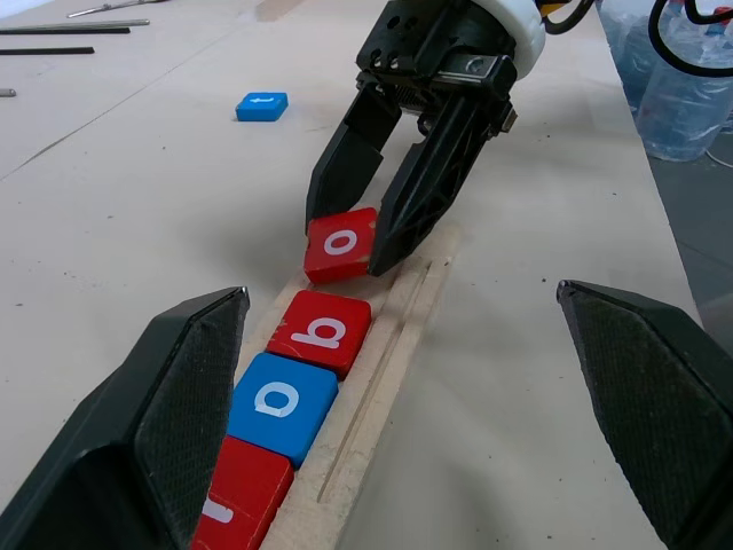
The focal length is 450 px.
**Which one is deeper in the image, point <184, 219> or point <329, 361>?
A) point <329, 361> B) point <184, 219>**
B

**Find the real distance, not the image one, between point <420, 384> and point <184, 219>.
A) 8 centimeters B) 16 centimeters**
B

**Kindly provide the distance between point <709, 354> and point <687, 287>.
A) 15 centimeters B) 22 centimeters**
A

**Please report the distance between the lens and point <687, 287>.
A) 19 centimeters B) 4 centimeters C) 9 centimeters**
A

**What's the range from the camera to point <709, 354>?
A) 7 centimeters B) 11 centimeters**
A

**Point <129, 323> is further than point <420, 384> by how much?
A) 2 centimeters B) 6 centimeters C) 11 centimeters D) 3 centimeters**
D

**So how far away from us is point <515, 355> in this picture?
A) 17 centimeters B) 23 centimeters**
A

